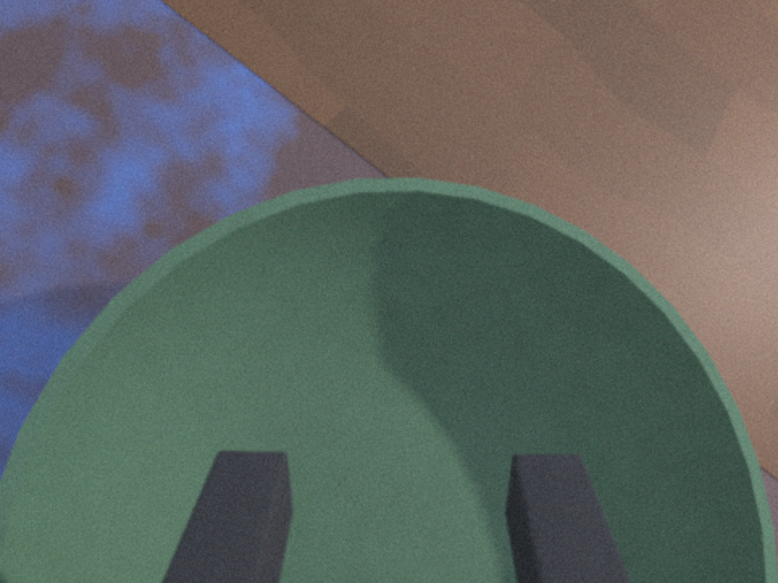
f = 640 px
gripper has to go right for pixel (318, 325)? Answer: No
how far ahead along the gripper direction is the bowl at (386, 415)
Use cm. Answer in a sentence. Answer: Projected onto the approach axis, the distance from the fingertips to the bowl comes to 5.3 cm.
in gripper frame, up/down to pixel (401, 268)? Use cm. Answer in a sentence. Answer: The end-effector-frame vertical offset from the gripper line to pixel (401, 268) comes out to 0.2 cm up.
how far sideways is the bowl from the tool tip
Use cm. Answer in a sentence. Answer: The lateral move that lines the hand up with the bowl is 0.4 cm left.
